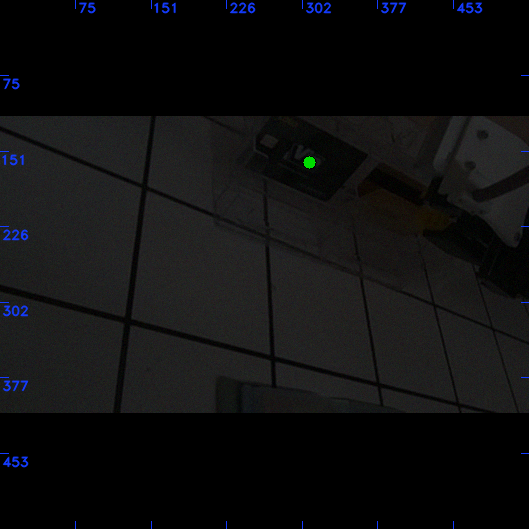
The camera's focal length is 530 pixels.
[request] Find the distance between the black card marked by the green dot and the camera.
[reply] ~40 cm
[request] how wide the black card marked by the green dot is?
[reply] ~5 cm
